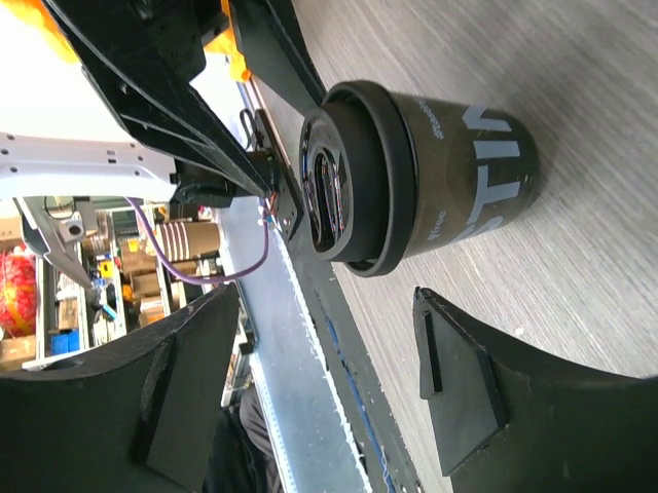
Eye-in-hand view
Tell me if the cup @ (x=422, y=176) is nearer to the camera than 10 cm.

no

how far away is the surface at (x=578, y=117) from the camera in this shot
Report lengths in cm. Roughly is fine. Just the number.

19

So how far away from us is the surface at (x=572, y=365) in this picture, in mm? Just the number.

77

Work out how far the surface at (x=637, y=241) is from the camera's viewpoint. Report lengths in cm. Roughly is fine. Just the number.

17

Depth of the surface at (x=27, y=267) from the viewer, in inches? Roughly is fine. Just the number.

129

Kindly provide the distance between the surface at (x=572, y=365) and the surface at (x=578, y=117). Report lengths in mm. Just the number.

153

